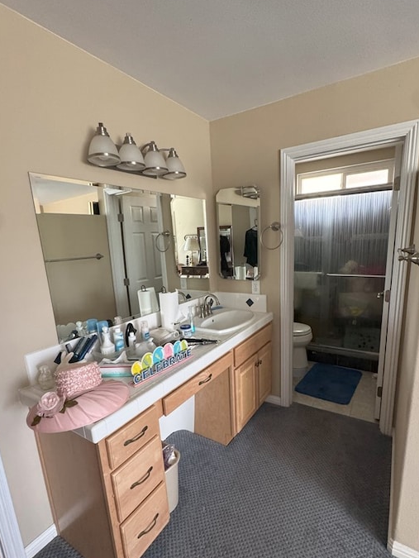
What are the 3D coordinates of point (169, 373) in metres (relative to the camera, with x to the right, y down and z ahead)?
(-0.19, 0.47, 1.39)

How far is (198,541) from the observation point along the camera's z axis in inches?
53.4

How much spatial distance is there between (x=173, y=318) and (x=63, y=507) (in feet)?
3.80

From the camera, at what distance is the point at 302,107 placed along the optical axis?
2081 mm

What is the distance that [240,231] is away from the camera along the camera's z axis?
243cm

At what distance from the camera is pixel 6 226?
129cm

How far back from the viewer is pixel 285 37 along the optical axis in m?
1.54

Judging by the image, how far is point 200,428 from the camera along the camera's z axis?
7.13 feet

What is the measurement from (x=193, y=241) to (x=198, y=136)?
0.83 metres

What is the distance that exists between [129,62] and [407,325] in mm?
2289

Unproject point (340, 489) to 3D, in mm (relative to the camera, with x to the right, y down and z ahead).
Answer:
(785, 1263, 1602)

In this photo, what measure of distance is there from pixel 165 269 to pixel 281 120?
137 cm

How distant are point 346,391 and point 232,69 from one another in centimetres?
275

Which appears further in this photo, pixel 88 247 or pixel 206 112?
pixel 206 112

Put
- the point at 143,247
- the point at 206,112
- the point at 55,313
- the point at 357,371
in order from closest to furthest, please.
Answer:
the point at 55,313 → the point at 143,247 → the point at 206,112 → the point at 357,371

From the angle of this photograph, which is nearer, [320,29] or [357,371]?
[320,29]

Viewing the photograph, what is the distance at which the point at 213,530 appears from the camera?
1407 millimetres

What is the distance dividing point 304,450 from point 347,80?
247 cm

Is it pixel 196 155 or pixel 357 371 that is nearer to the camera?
pixel 196 155

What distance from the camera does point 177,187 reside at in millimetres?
2196

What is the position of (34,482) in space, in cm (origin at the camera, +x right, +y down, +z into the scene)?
(-85, 100, 136)

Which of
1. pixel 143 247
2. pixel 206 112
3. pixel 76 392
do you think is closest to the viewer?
pixel 76 392

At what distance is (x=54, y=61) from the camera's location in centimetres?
147
